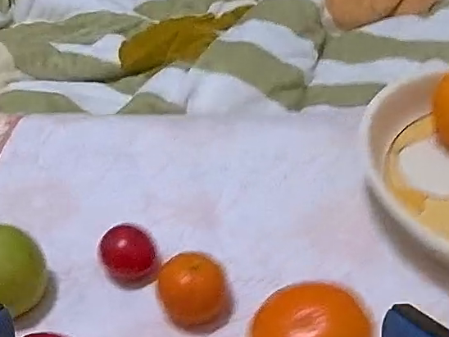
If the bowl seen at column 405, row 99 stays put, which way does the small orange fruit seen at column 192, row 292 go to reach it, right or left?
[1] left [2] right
[2] right

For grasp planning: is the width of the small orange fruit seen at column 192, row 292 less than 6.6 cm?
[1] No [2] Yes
[2] Yes

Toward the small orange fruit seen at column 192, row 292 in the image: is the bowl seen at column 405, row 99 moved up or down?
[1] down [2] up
[1] down

